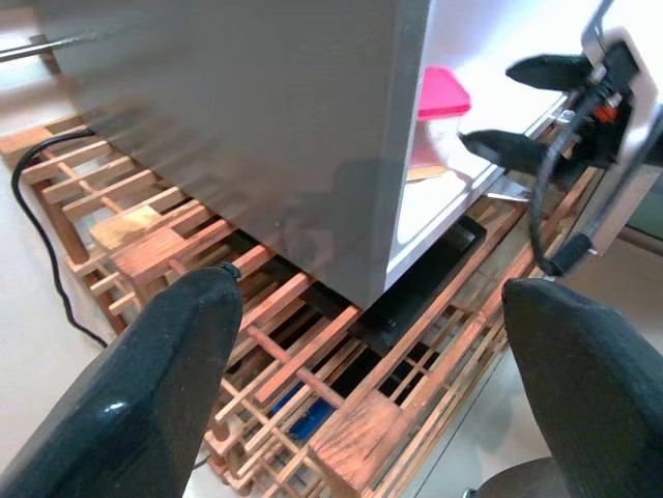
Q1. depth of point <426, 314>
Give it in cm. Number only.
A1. 30.5

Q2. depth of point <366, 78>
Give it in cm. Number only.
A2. 19.1

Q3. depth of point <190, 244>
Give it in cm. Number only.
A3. 33.9

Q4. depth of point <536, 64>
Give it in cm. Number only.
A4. 33.1

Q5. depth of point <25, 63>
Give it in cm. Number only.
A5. 42.2

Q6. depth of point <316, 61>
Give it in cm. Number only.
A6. 20.3

